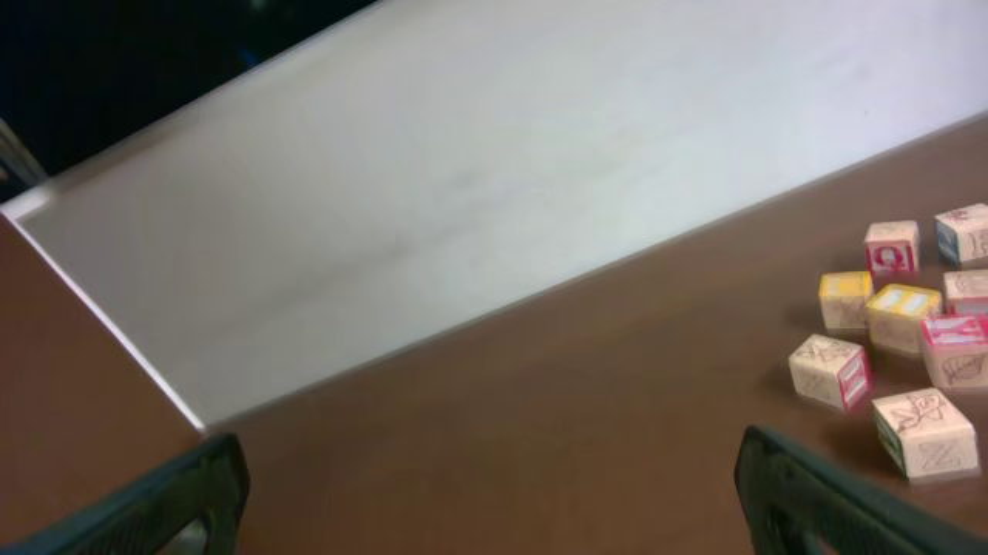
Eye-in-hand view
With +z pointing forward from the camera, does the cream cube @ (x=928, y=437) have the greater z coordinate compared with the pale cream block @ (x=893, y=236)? No
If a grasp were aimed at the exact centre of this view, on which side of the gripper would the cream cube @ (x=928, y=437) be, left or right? Right
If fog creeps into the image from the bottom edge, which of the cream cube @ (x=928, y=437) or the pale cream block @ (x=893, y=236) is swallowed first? The cream cube
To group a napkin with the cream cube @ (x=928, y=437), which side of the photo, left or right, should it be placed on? Right
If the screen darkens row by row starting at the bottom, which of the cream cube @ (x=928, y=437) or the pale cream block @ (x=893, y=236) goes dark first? The cream cube
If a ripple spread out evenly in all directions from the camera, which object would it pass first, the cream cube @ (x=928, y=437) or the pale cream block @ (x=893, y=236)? The cream cube
